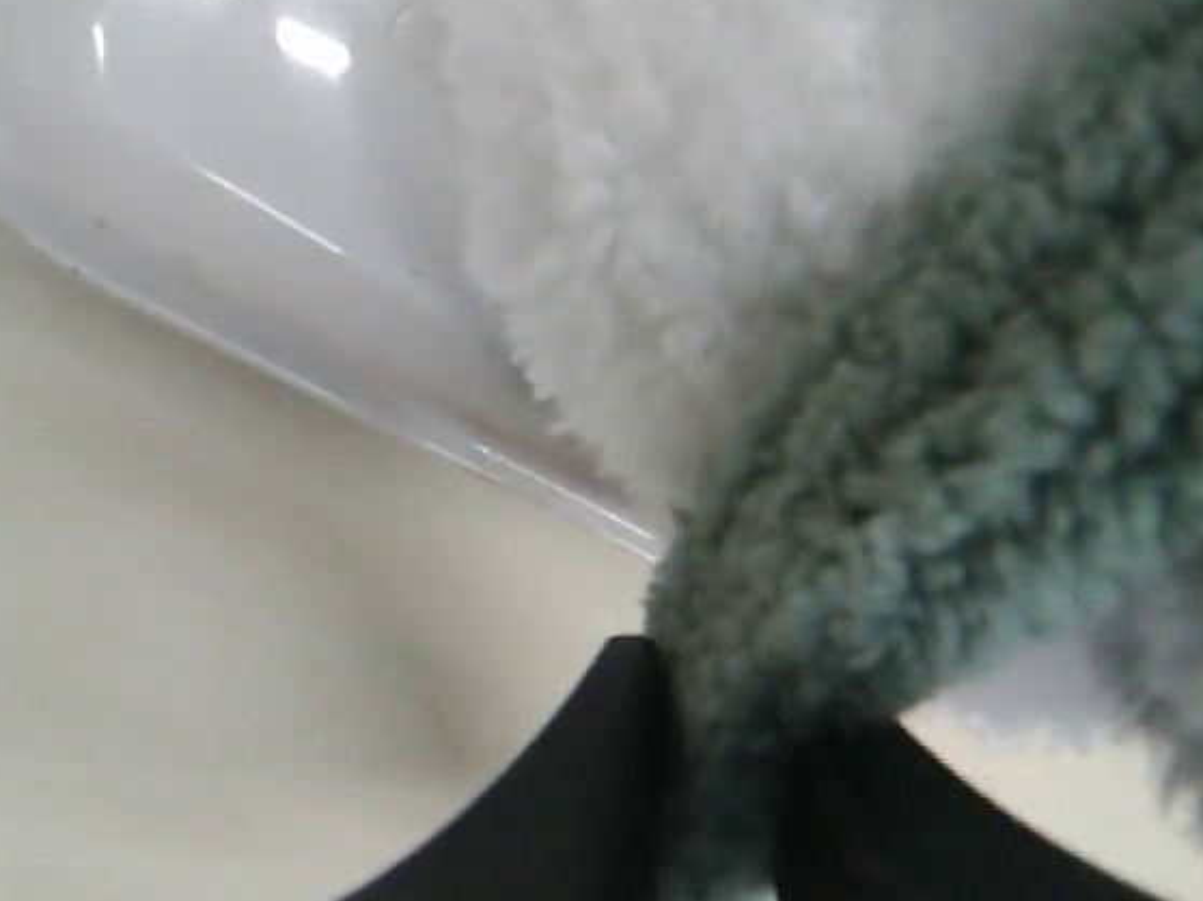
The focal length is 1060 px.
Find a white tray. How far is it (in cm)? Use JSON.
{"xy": [233, 154], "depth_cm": 15.4}
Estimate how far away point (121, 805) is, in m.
0.181
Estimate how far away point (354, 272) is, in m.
0.166
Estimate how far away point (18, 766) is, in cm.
17.1
